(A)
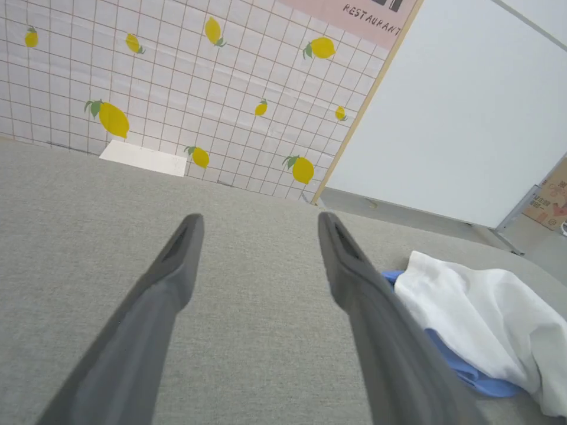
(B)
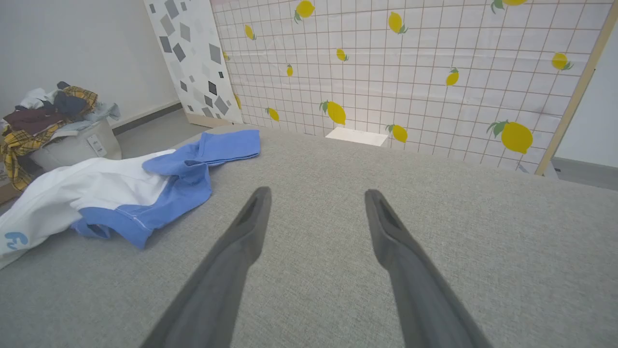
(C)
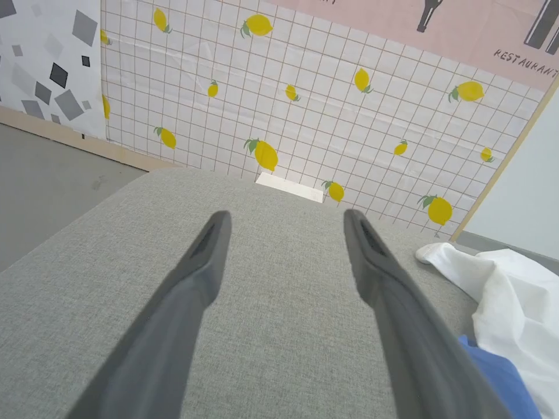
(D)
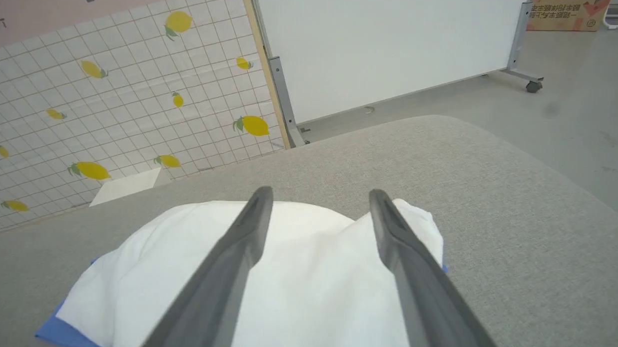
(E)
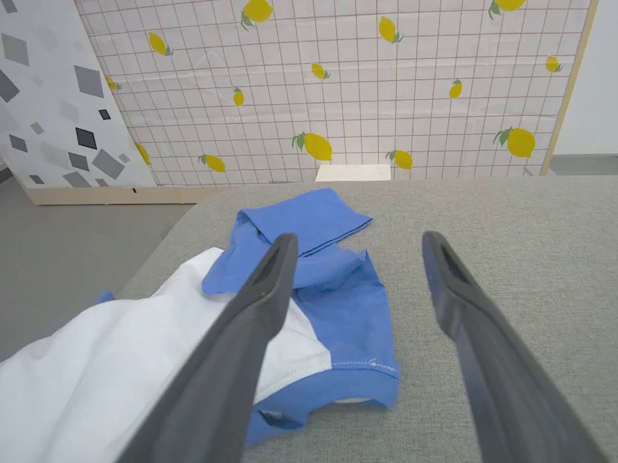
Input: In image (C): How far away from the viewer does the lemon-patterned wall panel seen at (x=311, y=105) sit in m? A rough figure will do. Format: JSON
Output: {"result_m": 0.84}
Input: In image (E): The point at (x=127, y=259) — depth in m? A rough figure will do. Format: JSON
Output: {"result_m": 1.04}
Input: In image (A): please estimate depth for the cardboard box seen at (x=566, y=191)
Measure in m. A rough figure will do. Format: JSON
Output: {"result_m": 2.35}
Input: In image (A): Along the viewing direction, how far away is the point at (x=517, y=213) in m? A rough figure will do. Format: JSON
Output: {"result_m": 1.59}
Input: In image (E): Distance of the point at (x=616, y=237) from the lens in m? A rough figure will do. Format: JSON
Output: {"result_m": 0.28}
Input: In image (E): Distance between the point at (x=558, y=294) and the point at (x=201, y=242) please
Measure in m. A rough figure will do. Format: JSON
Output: {"result_m": 0.38}
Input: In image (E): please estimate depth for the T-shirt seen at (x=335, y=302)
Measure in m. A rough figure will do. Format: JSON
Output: {"result_m": 0.27}
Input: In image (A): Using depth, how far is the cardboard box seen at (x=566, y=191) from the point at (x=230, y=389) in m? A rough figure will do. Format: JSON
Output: {"result_m": 3.07}
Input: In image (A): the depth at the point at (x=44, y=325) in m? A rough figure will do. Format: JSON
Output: {"result_m": 0.17}
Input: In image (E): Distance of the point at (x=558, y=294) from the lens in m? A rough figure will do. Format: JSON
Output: {"result_m": 0.24}
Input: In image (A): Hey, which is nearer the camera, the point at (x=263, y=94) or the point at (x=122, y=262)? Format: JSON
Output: {"result": "point at (x=122, y=262)"}
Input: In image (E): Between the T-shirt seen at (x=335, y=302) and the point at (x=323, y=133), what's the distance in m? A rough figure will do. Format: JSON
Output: {"result_m": 0.75}
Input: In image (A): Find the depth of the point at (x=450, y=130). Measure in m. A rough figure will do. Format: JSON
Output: {"result_m": 1.24}
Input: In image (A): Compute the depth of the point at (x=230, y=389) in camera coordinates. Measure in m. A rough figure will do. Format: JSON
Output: {"result_m": 0.18}
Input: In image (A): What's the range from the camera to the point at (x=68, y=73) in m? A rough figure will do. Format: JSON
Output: {"result_m": 0.67}
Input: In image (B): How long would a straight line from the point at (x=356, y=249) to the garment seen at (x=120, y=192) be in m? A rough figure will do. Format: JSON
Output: {"result_m": 0.27}
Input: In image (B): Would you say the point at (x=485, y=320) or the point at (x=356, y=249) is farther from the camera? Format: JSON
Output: {"result": "point at (x=356, y=249)"}
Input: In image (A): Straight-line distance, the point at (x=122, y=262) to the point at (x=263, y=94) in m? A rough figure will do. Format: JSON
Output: {"result_m": 0.70}
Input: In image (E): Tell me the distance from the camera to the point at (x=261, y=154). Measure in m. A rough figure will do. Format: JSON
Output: {"result_m": 1.02}
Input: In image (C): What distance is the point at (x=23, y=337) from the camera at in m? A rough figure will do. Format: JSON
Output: {"result_m": 0.18}
